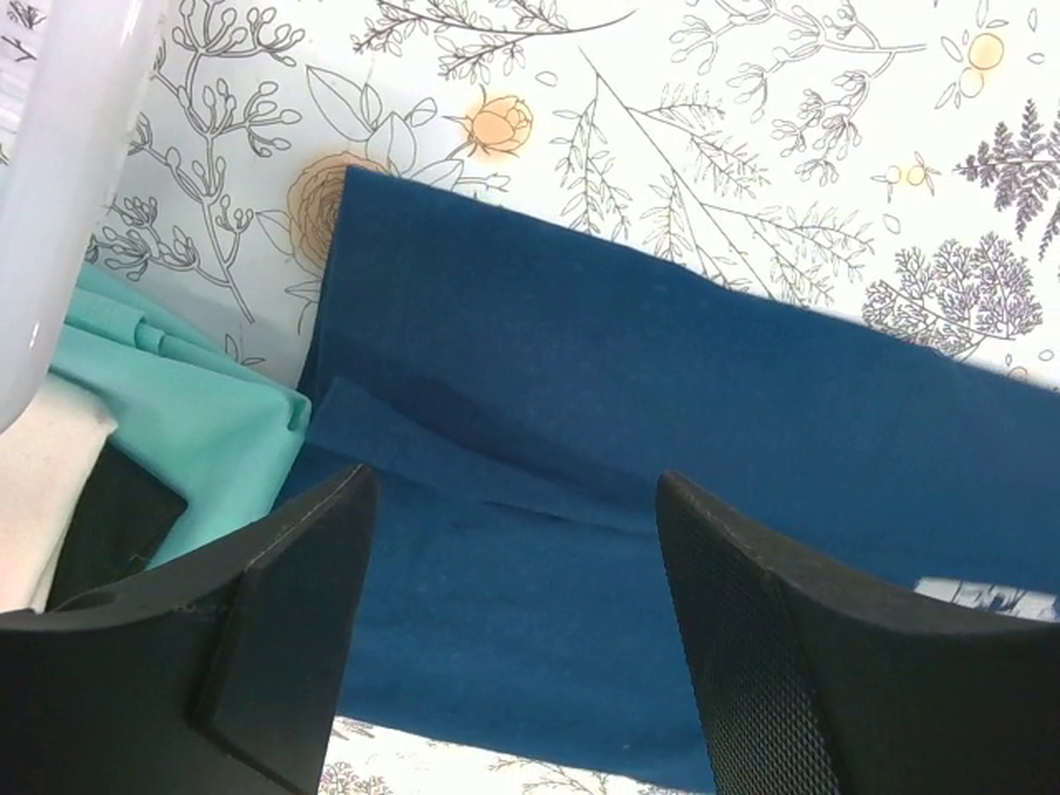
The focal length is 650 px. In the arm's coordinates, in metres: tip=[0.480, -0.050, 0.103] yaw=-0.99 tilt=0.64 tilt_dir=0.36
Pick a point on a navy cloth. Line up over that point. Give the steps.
Navy cloth: at (517, 365)
Where the gripper would land: (478, 401)
Error right in the image ≈ 0.014 m
Error up in the image ≈ 0.011 m
Image right, in the arm's axes = (cos(yaw), sin(yaw)) = (cos(-0.99), sin(-0.99)) = (0.549, -0.836)
Image up, in the arm's axes = (-sin(yaw), cos(yaw)) = (0.836, 0.549)
Move = error right × image right + error up × image up = 0.014 × (0.549, -0.836) + 0.011 × (0.836, 0.549) = (0.017, -0.006) m
New position = tip + move = (0.480, -0.050) + (0.017, -0.006) = (0.497, -0.056) m
Distance to move = √(0.017² + (-0.006)²) = 0.018 m
Lined up to begin with (within 0.02 m)? 0.018 < 0.02, so yes
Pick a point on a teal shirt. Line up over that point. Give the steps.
Teal shirt: at (219, 431)
Where the gripper would land: (478, 401)
Error right in the image ≈ -0.081 m
Error up in the image ≈ -0.003 m
Image right, in the arm's axes = (cos(yaw), sin(yaw)) = (cos(-0.99), sin(-0.99)) = (0.549, -0.836)
Image up, in the arm's axes = (-sin(yaw), cos(yaw)) = (0.836, 0.549)
Move = error right × image right + error up × image up = -0.081 × (0.549, -0.836) + (-0.003) × (0.836, 0.549) = (-0.047, 0.066) m
New position = tip + move = (0.480, -0.050) + (-0.047, 0.066) = (0.433, 0.016) m
Distance to move = √((-0.047)² + 0.066²) = 0.081 m
Lined up to begin with (within 0.02 m)? 0.081 ≥ 0.02, so no
